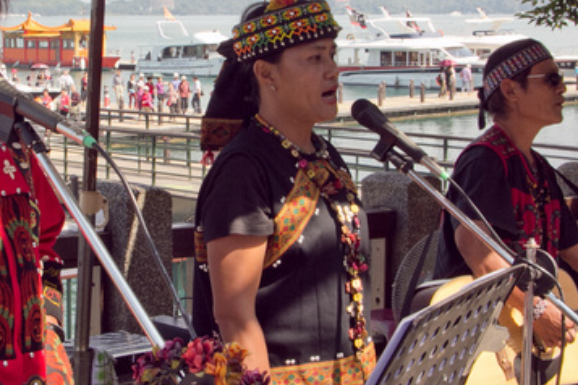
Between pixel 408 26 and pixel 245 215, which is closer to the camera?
pixel 245 215

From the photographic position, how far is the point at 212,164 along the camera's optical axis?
2.81 meters

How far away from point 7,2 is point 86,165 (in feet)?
2.51

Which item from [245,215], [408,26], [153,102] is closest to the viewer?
[245,215]

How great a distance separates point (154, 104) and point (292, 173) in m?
40.2

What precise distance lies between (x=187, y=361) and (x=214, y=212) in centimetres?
107

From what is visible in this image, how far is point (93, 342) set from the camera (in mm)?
4553

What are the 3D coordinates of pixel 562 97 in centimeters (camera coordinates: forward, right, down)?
(392, 106, -37)

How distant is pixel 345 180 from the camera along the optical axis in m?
2.81

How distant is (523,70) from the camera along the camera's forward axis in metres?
3.74

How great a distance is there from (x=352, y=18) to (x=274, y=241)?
2348 inches

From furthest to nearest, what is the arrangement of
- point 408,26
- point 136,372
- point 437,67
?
point 408,26
point 437,67
point 136,372

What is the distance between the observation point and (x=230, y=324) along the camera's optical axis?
252cm

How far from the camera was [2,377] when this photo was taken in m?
2.04

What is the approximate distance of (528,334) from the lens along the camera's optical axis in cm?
262

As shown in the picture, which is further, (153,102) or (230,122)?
(153,102)

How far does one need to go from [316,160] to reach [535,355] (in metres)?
1.21

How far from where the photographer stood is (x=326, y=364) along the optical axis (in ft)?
8.81

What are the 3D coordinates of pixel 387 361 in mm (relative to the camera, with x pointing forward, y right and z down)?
(1805, 175, 302)

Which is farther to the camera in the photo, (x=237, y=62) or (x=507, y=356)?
(x=507, y=356)

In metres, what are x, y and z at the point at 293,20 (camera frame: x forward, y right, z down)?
(2.76, 0.01, -0.48)

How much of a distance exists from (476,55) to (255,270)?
57.5m

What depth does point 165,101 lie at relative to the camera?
4442 centimetres
